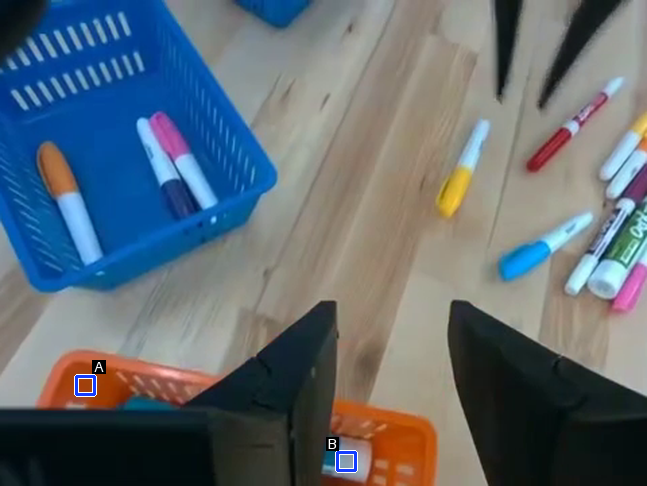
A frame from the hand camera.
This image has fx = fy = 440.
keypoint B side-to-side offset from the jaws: 0.6 inches to the left
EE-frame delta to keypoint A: 4.7 inches to the left, 2.2 inches down, 1.9 inches forward
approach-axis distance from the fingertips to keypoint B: 2.2 inches
